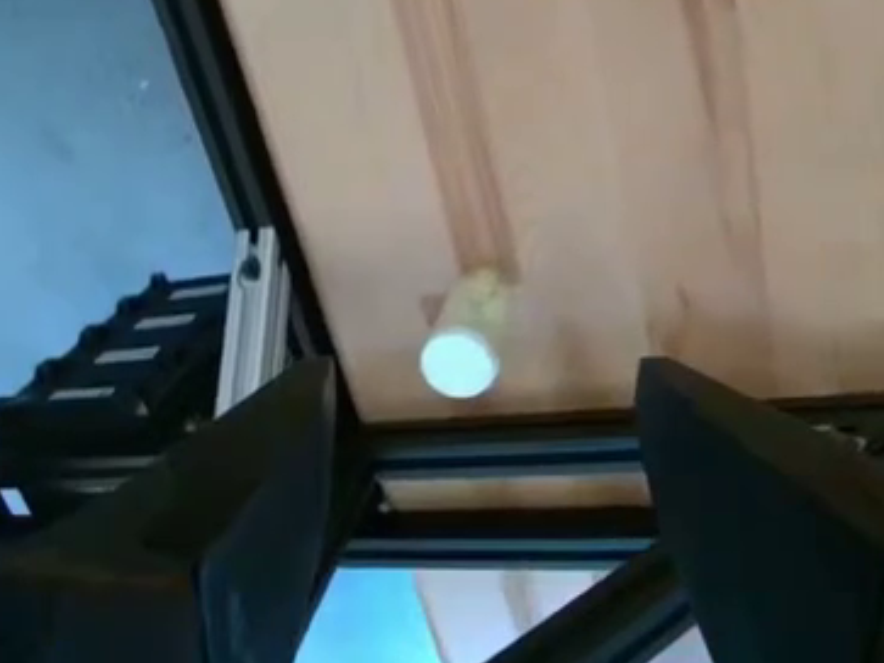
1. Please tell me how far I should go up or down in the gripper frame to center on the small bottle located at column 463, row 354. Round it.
Down 8 centimetres.
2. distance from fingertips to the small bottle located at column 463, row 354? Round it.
17 centimetres.
